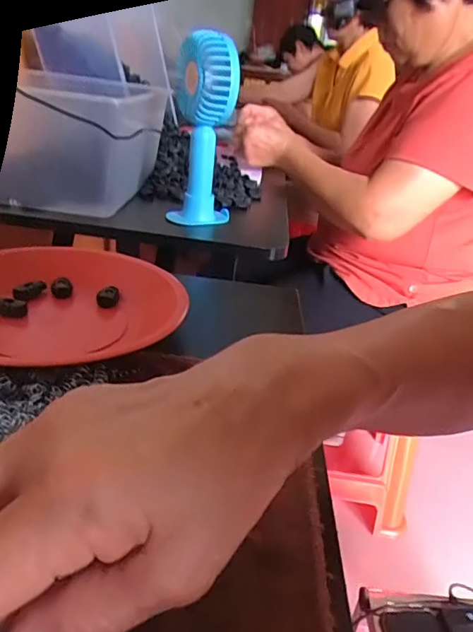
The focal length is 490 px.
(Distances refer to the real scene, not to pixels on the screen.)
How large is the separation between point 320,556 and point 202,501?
101 mm

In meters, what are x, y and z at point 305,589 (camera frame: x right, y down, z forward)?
(0.029, 0.113, 0.203)

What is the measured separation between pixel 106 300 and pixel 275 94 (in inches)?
90.32

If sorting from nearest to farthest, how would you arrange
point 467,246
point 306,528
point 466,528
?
point 306,528, point 467,246, point 466,528

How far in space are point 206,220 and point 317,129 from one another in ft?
3.42

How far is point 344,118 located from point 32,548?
5.009 ft

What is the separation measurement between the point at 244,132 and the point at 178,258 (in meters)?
0.41

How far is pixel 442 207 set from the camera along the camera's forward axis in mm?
801

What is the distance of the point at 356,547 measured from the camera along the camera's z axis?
3.723 ft

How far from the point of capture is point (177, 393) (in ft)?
0.55

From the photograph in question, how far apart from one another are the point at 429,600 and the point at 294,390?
65.5 cm

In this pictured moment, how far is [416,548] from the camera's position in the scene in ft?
3.59

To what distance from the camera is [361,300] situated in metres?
0.89

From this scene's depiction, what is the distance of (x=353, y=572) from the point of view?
1.13 m

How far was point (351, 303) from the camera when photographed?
87.8cm

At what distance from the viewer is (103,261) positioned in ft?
1.42

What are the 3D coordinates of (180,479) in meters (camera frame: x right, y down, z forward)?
(-0.017, 0.048, 0.145)

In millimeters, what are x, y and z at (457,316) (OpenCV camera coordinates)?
(112, 0, 247)

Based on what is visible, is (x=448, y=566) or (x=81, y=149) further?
(x=448, y=566)

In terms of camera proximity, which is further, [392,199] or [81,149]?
[392,199]

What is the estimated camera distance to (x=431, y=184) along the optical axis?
2.578 feet

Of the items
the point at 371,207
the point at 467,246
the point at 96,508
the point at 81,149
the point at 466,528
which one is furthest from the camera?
the point at 466,528
